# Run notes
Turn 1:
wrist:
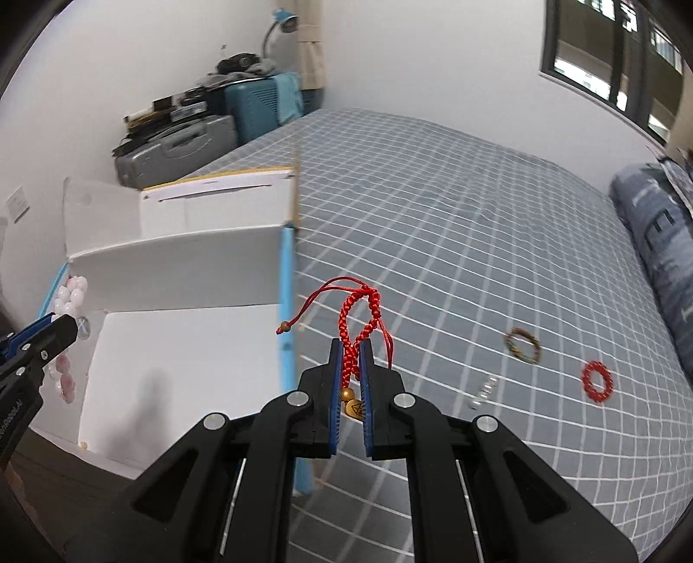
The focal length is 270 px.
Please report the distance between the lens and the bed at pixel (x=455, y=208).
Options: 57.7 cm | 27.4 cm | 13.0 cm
57.7 cm
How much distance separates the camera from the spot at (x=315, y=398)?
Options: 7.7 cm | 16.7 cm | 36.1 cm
7.7 cm
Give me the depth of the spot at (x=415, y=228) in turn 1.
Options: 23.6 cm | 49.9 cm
49.9 cm
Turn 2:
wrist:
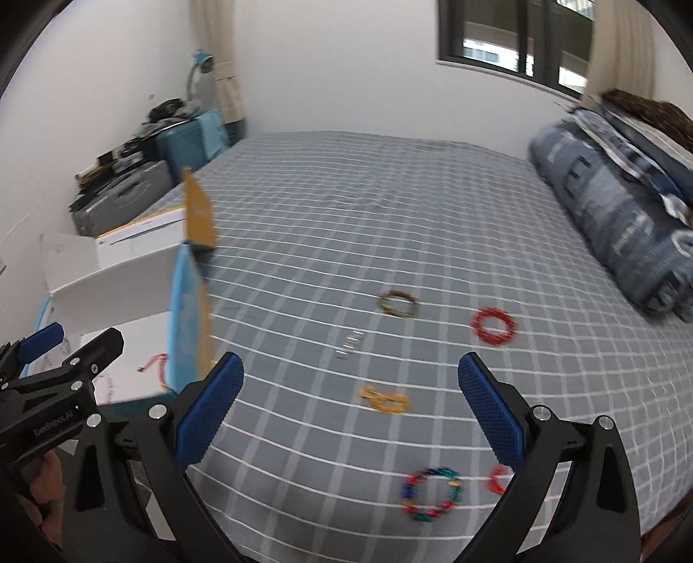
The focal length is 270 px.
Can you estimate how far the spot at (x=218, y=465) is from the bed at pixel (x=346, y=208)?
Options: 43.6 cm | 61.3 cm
61.3 cm
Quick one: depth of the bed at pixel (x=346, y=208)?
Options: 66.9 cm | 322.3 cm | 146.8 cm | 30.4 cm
66.9 cm
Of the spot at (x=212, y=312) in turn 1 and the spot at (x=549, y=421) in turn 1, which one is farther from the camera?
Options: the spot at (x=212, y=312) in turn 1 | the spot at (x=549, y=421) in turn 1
the spot at (x=212, y=312) in turn 1
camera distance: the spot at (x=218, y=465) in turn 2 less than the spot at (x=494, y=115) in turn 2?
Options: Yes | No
Yes
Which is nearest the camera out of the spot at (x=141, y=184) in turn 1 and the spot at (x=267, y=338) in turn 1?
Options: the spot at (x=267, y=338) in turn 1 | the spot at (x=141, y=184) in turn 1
the spot at (x=267, y=338) in turn 1
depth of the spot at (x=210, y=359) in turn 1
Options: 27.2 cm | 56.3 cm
27.2 cm
